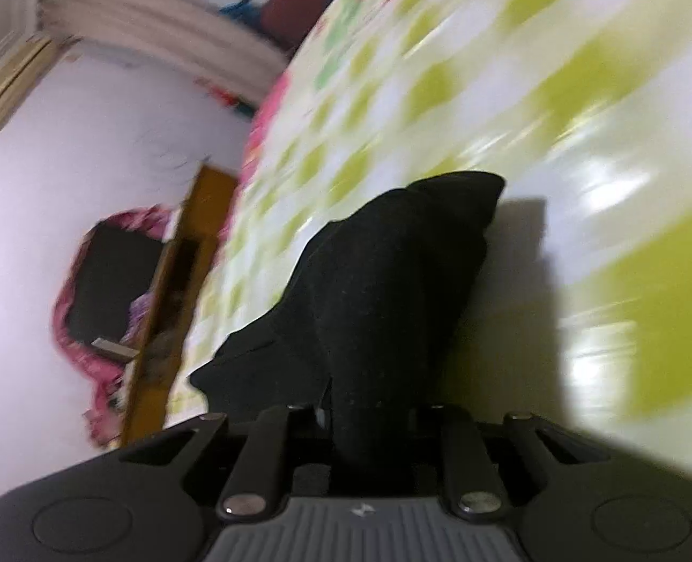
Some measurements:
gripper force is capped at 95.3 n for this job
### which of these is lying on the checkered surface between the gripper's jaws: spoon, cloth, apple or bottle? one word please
cloth

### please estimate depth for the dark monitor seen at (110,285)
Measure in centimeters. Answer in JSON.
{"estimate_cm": 159.3}

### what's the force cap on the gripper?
95.3 n

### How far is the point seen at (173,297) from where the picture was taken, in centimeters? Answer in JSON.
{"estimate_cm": 156.7}

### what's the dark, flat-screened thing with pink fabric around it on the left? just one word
monitor

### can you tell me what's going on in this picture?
a black gripper is over a crumpled piece of black fabric on a shiny green and white checkered surface, with a pale wall and some wooden furniture blurred behind.

